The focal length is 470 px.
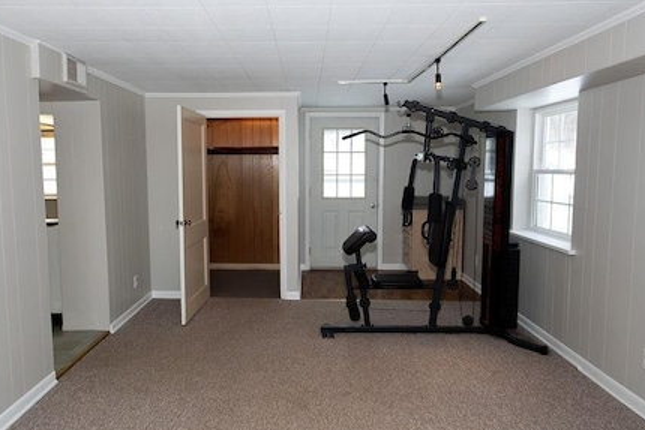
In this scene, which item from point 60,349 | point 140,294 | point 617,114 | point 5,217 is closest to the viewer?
point 5,217

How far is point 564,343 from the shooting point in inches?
142

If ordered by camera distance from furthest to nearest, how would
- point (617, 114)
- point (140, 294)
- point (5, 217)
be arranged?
point (140, 294), point (617, 114), point (5, 217)

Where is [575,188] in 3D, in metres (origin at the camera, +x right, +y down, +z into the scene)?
(1.85, -0.20, 3.52)

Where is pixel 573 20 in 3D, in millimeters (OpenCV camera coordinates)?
(1344, -1049, 2552)

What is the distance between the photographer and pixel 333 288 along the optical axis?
18.0 ft

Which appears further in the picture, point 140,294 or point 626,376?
point 140,294

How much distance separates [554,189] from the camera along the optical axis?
13.4 ft

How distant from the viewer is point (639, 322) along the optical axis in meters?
2.84

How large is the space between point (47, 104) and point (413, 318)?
3715 mm

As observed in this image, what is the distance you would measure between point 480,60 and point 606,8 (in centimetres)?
113

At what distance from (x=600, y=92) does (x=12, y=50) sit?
370 cm

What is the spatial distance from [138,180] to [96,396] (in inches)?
90.9

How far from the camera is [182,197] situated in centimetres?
405

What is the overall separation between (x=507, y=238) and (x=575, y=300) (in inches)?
27.5

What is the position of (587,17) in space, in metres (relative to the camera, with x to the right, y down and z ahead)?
(1.39, -1.04, 2.50)

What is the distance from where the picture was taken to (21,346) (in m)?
2.68

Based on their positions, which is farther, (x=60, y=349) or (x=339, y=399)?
(x=60, y=349)

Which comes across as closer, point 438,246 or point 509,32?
point 509,32

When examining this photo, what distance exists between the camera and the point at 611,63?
2.58 m

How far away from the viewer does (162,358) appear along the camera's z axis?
345cm

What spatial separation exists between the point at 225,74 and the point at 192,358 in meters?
2.29

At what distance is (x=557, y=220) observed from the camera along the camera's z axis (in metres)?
4.06
